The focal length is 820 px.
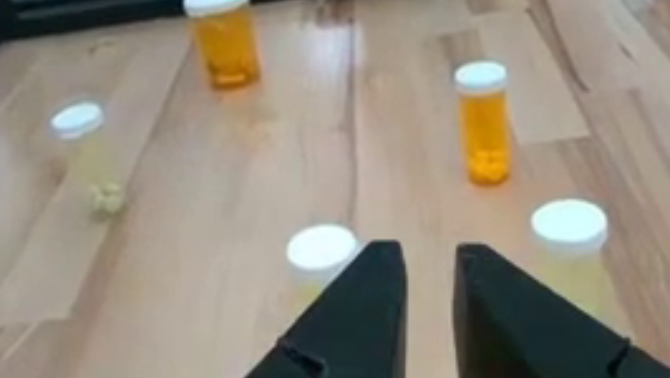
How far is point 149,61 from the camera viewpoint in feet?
2.150

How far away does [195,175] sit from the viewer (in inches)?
19.25

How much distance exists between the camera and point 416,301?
363 millimetres

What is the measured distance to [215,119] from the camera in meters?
0.547

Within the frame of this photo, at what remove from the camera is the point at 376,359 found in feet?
0.242

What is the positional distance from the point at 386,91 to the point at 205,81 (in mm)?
145

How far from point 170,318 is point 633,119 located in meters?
0.276

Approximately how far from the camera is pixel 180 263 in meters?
0.417

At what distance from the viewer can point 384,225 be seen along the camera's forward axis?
0.415 m

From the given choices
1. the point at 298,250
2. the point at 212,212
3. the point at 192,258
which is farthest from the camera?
the point at 212,212

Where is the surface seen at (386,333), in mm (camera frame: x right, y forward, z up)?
(5, 79, -14)

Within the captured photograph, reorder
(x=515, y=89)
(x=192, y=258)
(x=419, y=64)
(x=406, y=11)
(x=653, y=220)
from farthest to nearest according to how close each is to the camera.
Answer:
(x=406, y=11), (x=419, y=64), (x=515, y=89), (x=192, y=258), (x=653, y=220)

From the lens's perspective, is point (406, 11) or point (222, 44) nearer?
point (222, 44)

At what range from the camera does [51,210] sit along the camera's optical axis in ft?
1.580

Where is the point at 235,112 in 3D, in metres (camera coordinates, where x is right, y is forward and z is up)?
(-0.066, 0.554, 0.052)

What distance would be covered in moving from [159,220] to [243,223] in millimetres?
48

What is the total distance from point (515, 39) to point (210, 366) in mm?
345

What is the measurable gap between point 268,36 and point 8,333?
13.44 inches

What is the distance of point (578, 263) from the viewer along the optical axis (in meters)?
0.287

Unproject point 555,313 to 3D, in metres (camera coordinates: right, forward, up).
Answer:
(0.022, 0.083, -0.013)

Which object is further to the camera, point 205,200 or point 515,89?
point 515,89

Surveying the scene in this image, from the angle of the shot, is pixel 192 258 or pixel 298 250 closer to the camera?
pixel 298 250

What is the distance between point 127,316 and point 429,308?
0.140 m
